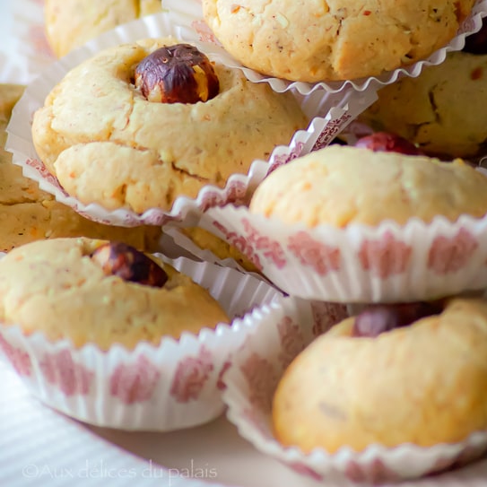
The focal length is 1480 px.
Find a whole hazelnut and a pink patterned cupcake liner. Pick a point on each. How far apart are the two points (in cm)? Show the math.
Whole hazelnut: at (392, 317), depth ≈ 23.1 cm
Pink patterned cupcake liner: at (390, 247), depth ≈ 22.7 cm
Offset across the image ≈ 1.1 cm
Depth offset = 23.1 - 22.7 = 0.4 cm
Total distance = √(offset across the image² + depth offset²) = √(1.1² + 0.4²) = 1.2 cm
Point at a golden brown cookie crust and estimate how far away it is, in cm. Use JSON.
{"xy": [153, 133], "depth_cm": 25.9}
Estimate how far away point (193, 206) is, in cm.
25.6
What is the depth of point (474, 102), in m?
0.28
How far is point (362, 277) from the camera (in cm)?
23.4
